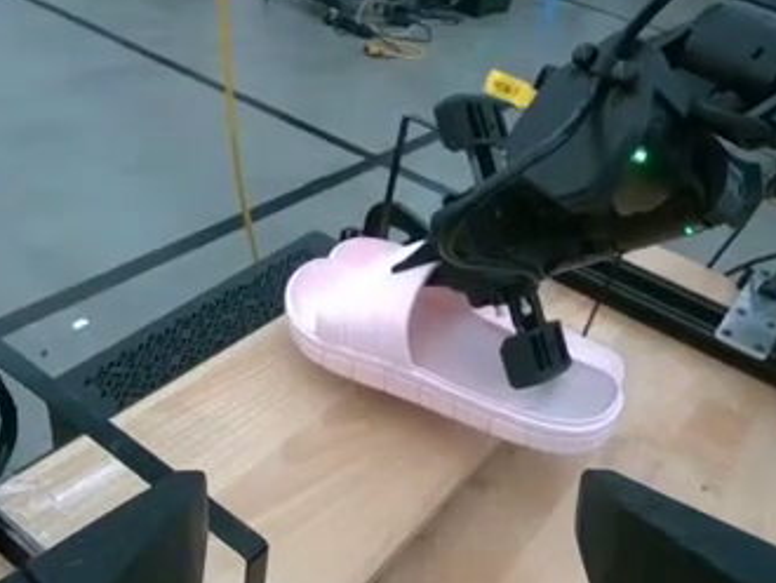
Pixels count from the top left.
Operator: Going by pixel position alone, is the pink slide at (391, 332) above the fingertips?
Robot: Yes.
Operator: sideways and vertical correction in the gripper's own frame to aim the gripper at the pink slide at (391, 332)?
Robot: Right 2.6 centimetres and down 8.6 centimetres.
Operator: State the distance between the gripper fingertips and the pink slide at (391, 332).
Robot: 39.0 centimetres.
